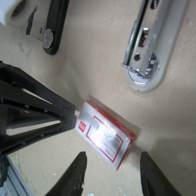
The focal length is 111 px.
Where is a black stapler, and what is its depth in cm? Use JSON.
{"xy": [53, 25], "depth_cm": 17.2}
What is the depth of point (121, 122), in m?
0.12
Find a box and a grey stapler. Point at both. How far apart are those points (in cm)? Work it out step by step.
Box: pixel (104, 133), depth ~ 11.9 cm
Grey stapler: pixel (149, 51), depth ~ 8.3 cm
Offset in the image plane ~ 7.9 cm
Depth offset = 11.9 - 8.3 = 3.6 cm
Distance = sqrt(offset in the image plane**2 + depth offset**2) = sqrt(7.9**2 + 3.6**2) = 8.7 cm
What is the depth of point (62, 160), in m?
0.17
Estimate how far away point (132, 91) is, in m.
0.12
